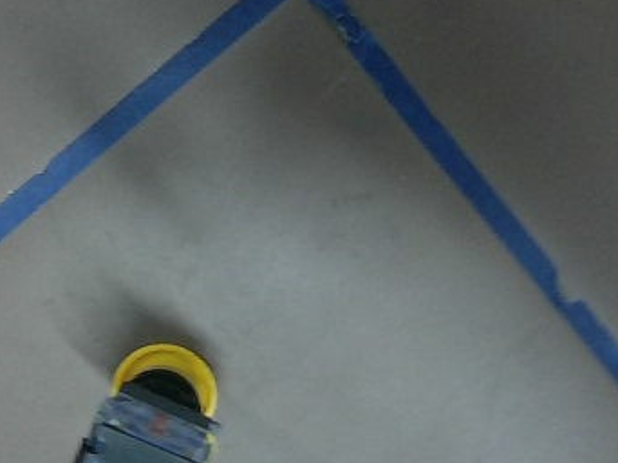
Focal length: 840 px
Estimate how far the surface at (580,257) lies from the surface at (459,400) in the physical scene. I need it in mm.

~71 millimetres

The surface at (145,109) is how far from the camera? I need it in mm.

About 301 millimetres from the camera.

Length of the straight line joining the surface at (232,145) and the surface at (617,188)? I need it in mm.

That's roughly 143 millimetres.

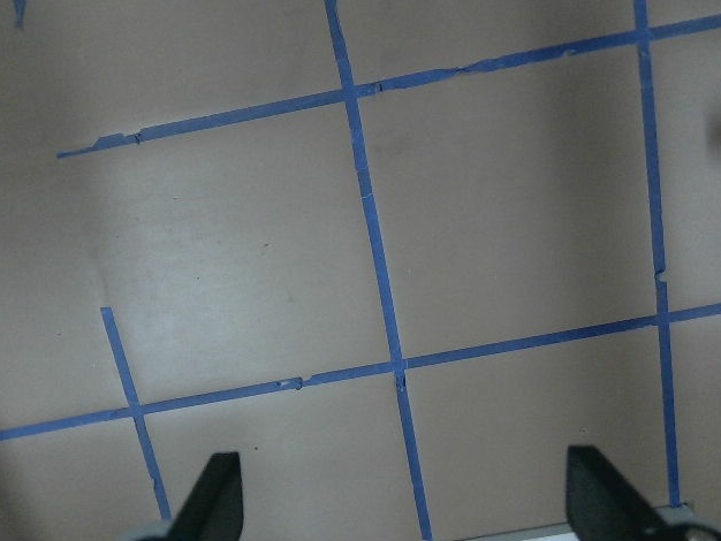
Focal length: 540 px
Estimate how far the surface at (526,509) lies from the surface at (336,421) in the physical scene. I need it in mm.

~206 millimetres

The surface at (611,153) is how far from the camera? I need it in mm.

About 445 millimetres from the camera.

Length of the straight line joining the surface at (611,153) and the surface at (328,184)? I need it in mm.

That's roughly 236 millimetres.

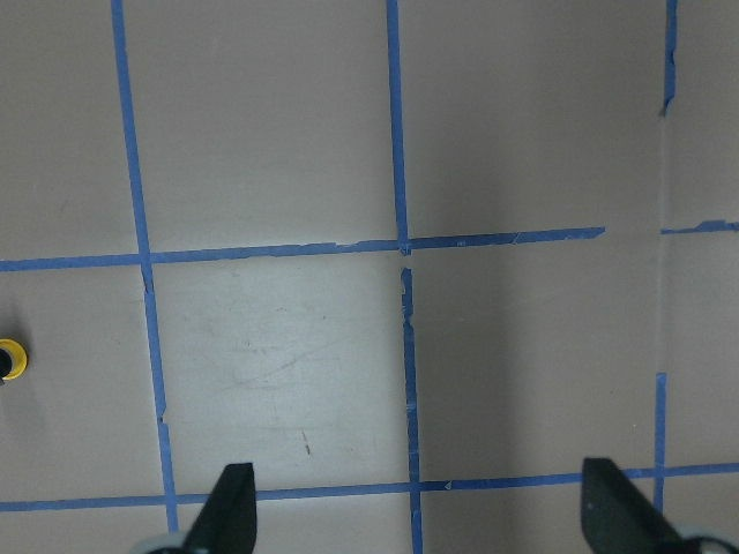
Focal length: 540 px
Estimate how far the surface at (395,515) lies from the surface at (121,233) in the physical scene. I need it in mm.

~378 millimetres

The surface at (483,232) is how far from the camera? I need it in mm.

About 498 millimetres from the camera.

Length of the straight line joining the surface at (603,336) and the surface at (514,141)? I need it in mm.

That's roughly 204 millimetres.

